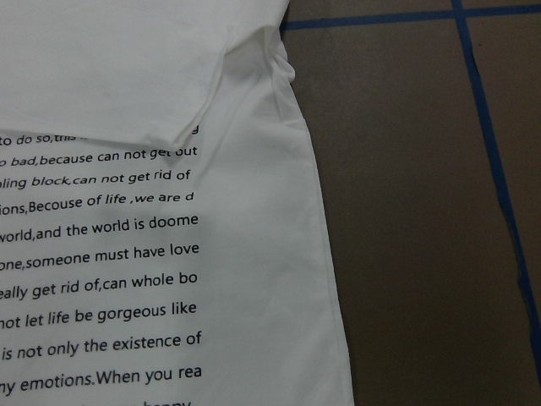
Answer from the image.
> Range to the surface at (426, 244) (millimeters)? A rough figure will do.
306 mm
> Depth-wise, the surface at (510, 266) or the surface at (424, 105): which comes first?
the surface at (510, 266)
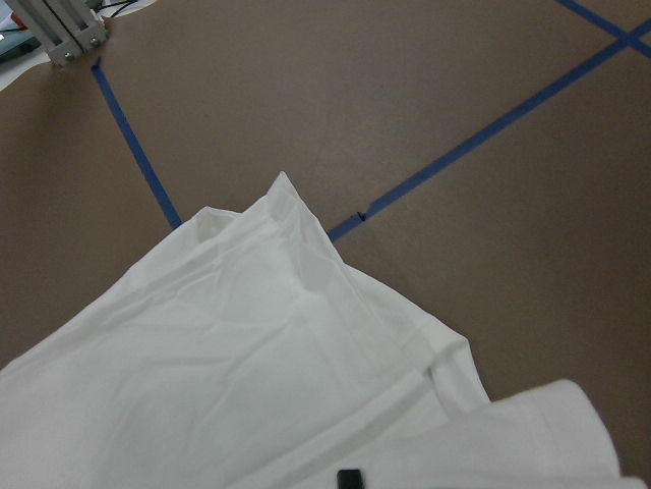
> Range to the surface at (150, 413) (millimeters)? A rough figure will do.
321 mm
> Depth-wise, the surface at (555, 321) or the surface at (520, 199): which comes first?
the surface at (555, 321)
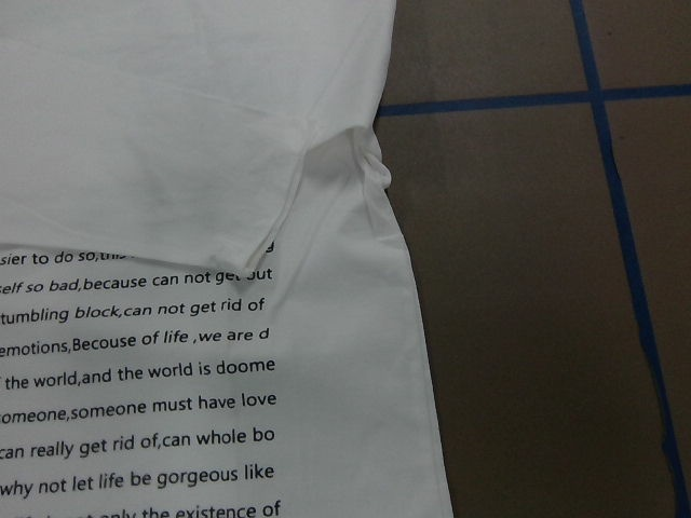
> Range to the surface at (526, 140) (millimeters)? A rough figure will do.
376 mm
